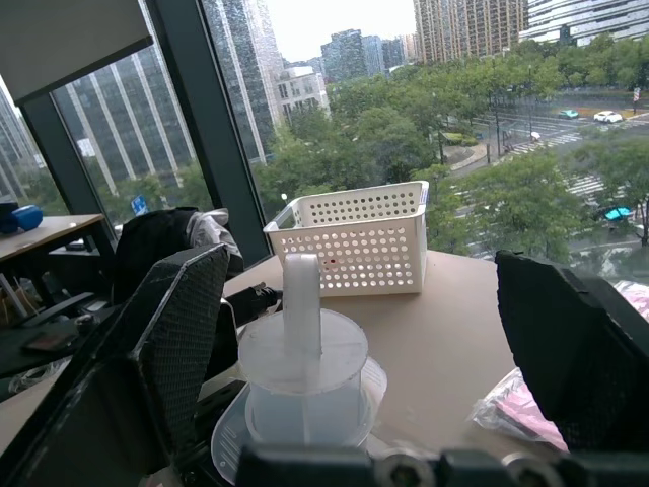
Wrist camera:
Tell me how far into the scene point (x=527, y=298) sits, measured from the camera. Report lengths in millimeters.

85 millimeters.

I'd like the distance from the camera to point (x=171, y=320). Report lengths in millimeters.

70 millimeters.

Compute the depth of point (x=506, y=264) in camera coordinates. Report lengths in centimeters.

9.5 centimeters.

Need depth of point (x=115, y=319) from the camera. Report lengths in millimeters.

67 millimeters.

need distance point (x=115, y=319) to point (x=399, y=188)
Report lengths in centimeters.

63.2 centimeters.

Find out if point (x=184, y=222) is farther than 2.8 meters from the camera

No.

